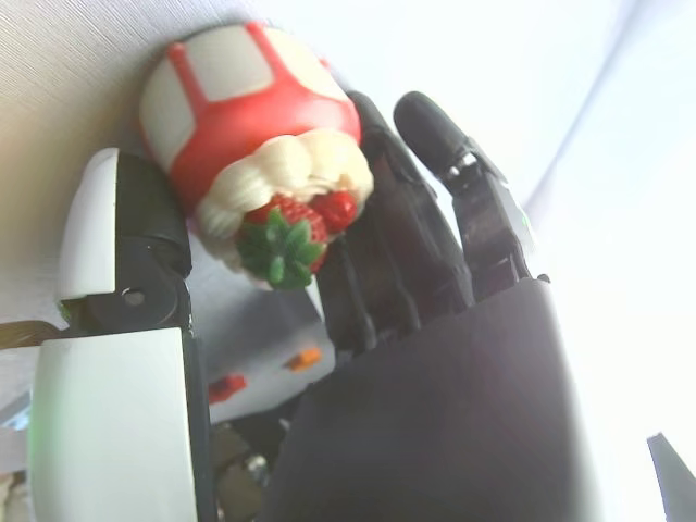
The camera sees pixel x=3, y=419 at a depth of 0.230 m.
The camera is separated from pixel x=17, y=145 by 0.099 m.
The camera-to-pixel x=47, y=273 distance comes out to 0.145 m.
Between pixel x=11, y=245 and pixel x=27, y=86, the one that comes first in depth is pixel x=27, y=86.
